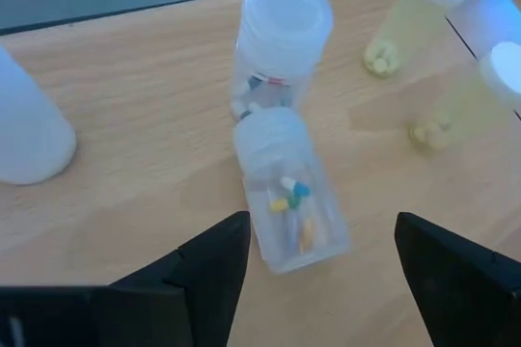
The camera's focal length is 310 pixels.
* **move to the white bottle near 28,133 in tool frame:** Left: 99 millimetres, then up: 34 millimetres, then forward: 5 millimetres
